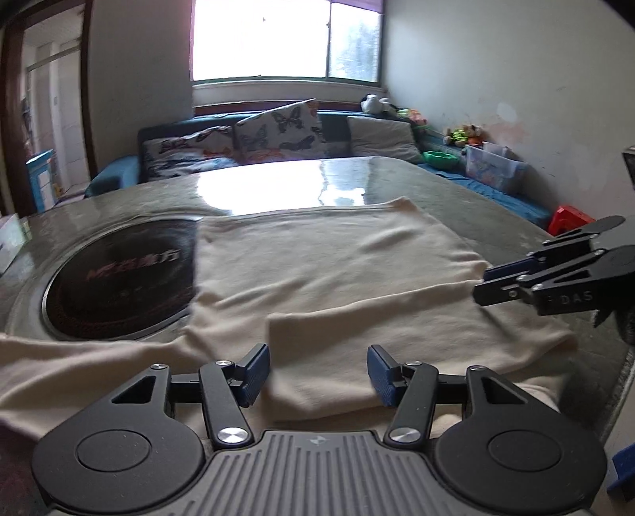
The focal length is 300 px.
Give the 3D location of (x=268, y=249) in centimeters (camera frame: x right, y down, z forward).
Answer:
(-4.8, -2.9, 27.7)

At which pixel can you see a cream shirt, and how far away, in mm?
(326, 278), 240 mm

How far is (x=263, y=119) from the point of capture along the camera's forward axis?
1.74 metres

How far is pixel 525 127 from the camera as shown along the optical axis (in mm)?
1508

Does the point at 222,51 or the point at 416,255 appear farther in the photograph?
the point at 222,51

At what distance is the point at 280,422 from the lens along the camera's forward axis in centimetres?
13.3

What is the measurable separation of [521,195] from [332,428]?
2185mm

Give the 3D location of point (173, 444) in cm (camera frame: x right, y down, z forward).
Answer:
(-3.2, 3.6, 5.2)

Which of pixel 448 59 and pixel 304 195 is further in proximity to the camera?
pixel 448 59

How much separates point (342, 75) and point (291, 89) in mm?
659

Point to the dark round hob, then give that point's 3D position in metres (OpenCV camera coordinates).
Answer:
(119, 274), at (-0.201, -0.006, 0.248)

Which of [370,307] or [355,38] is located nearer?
[370,307]

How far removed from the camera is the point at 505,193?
1.63m

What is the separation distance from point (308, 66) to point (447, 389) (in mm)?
3190

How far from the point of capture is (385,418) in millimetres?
135

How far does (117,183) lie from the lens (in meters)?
1.06

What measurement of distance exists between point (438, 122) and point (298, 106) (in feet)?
4.42

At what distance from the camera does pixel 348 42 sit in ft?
7.75

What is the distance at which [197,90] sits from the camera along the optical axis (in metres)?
2.04
